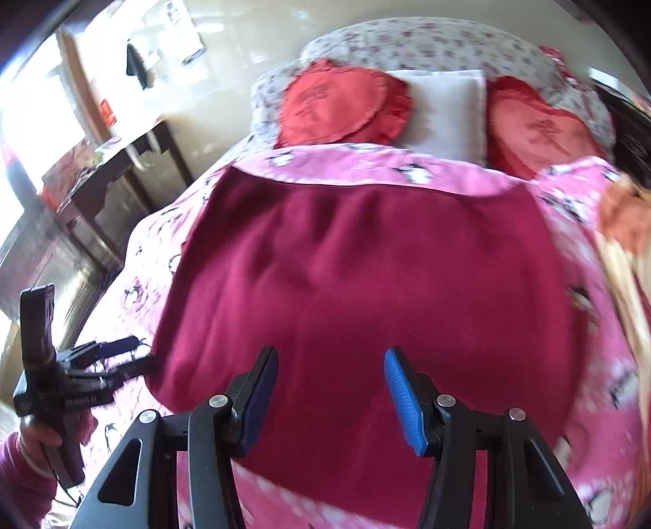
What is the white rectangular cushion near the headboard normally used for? It is normally used to rest the head on while lying down.
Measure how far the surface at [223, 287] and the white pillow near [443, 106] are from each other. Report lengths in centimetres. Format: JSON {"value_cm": 63.6}
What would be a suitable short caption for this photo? Grippers over a maroon cloth on a bed
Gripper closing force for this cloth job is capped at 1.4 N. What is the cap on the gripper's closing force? 1.4 N
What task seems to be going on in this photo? Folding or spreading a maroon cloth
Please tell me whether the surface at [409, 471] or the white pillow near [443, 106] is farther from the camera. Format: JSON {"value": "white pillow near [443, 106]"}
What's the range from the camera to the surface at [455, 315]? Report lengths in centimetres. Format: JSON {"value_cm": 15.9}
